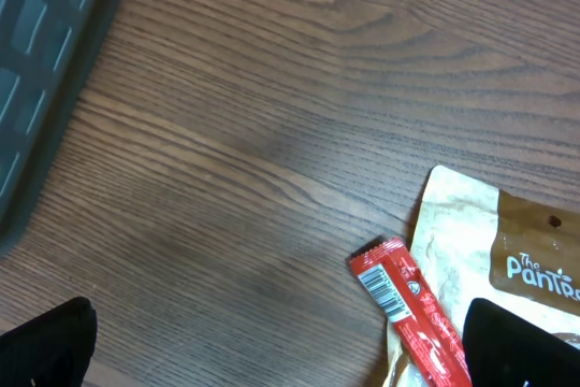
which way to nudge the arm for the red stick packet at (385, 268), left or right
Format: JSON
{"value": "right"}
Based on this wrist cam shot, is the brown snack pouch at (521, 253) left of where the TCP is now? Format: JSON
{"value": false}
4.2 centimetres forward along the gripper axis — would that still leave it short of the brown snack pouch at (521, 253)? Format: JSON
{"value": true}
